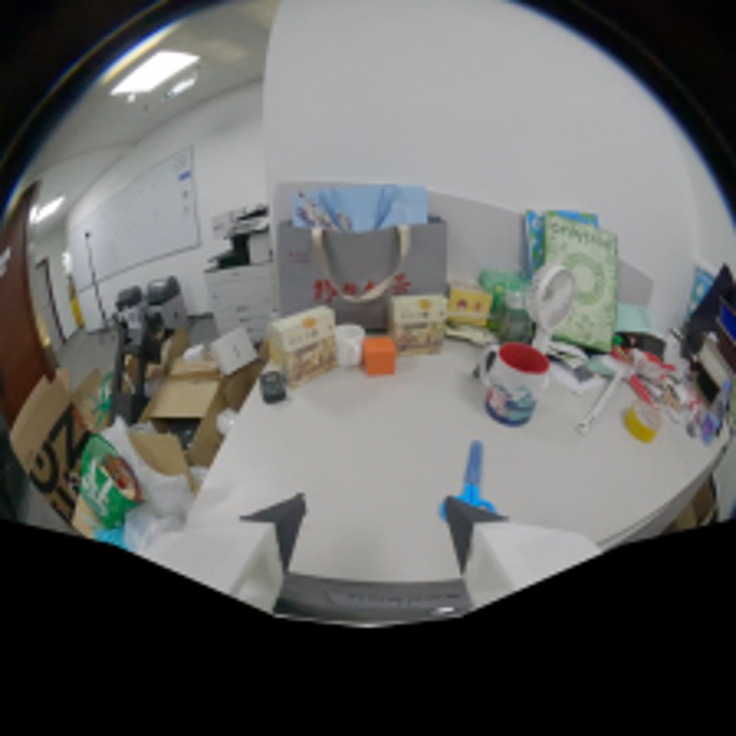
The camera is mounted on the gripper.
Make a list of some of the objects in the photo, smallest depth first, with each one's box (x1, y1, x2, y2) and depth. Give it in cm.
blue scissors: [440, 440, 496, 519], 29.2 cm
red and white mug: [480, 342, 549, 427], 34.3 cm
white handheld fan: [529, 263, 578, 355], 36.1 cm
beige box: [266, 306, 338, 388], 44.7 cm
small black object: [260, 371, 286, 404], 45.1 cm
green book: [545, 214, 618, 352], 45.5 cm
orange cube: [361, 335, 398, 375], 47.9 cm
white cup: [335, 325, 365, 368], 48.9 cm
gray shopping bag: [276, 217, 447, 332], 49.7 cm
beige box: [388, 296, 447, 355], 50.3 cm
cardboard box: [141, 378, 227, 467], 131.8 cm
cardboard box: [210, 325, 256, 375], 141.1 cm
cardboard box: [171, 358, 266, 411], 154.6 cm

